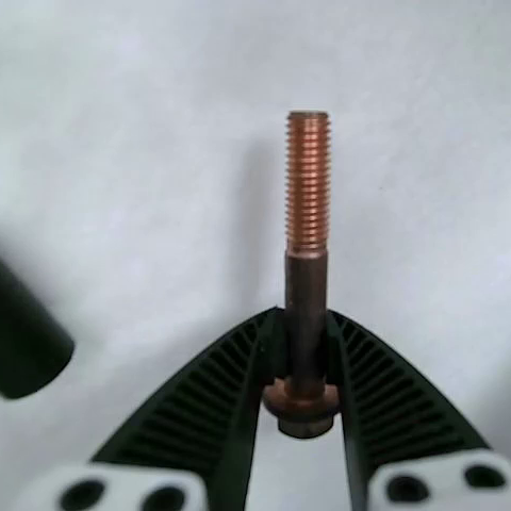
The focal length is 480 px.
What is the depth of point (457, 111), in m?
0.145
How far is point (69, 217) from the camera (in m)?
0.116
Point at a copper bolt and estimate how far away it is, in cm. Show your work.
Pixel: (303, 404)
Edges: (301, 112), (301, 438)
Size in pixels = 438 - 112 = 326 px
True size ~ 8.1 cm
Distance from the camera = focal length * true size / size in pixels = 480 * 8.1 / 326 = 11.9 cm
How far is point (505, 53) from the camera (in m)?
0.142
